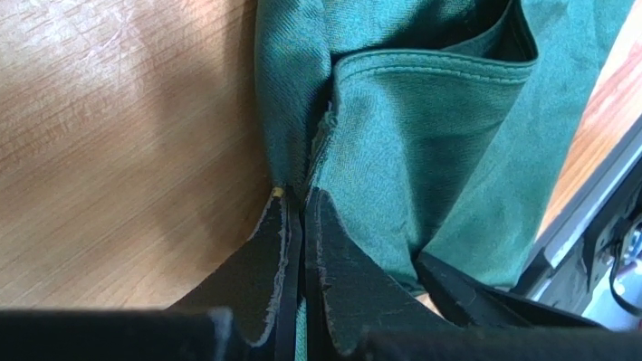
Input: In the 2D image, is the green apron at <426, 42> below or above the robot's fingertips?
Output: above
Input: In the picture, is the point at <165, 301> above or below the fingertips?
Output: below
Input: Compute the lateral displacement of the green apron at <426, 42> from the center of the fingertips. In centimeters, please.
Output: 4 centimeters right
